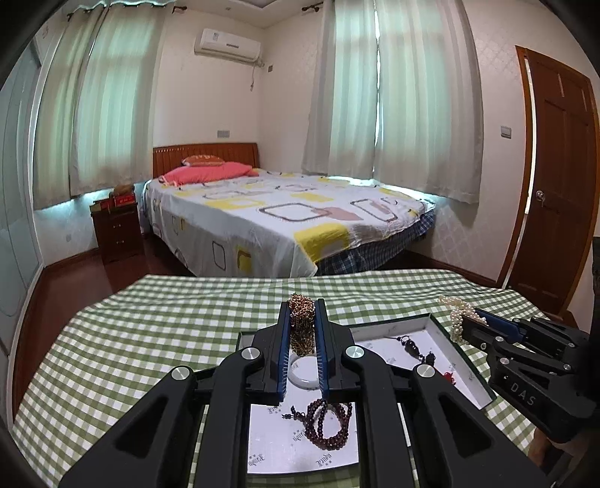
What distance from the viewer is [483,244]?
1.37 meters

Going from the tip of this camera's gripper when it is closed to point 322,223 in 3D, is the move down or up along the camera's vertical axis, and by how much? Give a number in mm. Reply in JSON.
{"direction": "up", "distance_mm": 120}

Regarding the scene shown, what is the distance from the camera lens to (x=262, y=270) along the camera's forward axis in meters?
0.71

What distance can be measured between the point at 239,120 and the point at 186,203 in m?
1.98

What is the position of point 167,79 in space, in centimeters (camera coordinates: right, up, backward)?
(-144.7, 182.8, -160.9)

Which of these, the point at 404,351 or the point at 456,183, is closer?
the point at 404,351

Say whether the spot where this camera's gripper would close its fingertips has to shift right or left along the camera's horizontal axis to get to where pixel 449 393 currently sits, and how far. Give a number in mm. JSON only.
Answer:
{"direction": "right", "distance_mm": 44}

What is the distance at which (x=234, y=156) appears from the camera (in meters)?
2.54

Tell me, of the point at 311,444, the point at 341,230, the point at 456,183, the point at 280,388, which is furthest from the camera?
the point at 456,183

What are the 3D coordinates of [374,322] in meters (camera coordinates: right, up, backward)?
(0.118, -0.118, -0.354)

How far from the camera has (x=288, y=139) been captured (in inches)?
94.58

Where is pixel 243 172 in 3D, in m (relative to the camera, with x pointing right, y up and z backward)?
(-0.587, 0.781, -2.140)

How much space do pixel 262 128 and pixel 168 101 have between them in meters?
1.26

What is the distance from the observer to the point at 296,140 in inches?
91.46

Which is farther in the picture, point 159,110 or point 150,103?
point 159,110

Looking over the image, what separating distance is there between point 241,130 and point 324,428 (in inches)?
118.70

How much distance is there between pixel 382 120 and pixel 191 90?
204.9 centimetres

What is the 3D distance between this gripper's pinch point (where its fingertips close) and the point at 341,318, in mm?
295

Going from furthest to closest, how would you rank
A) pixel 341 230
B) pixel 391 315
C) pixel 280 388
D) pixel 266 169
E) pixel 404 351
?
pixel 266 169 > pixel 341 230 > pixel 391 315 > pixel 404 351 > pixel 280 388

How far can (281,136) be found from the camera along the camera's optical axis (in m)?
2.46

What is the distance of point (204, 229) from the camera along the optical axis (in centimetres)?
91.8

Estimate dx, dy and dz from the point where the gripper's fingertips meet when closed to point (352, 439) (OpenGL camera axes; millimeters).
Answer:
(57, -182, -63)

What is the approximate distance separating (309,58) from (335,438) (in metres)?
2.87

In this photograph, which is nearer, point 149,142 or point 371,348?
point 371,348

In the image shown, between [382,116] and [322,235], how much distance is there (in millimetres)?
1515

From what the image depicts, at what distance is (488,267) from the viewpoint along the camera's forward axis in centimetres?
136.9

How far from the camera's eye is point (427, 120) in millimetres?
1313
